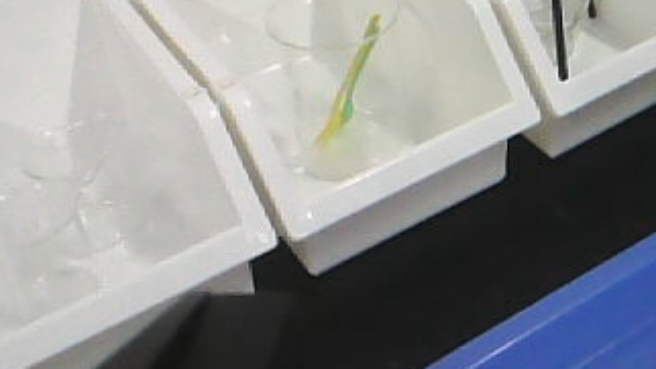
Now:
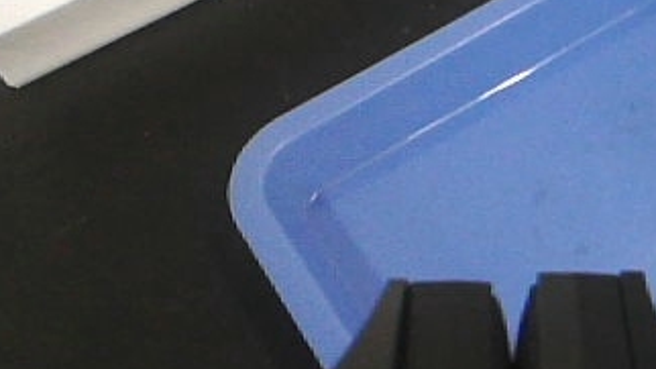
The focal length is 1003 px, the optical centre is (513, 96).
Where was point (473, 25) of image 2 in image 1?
[458, 364]
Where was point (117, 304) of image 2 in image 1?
out of view
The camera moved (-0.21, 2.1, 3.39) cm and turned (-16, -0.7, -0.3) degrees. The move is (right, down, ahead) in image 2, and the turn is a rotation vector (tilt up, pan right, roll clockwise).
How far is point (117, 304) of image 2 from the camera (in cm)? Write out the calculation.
In image 1: out of view, so can't triangulate
Depth ≈ 40.3 cm
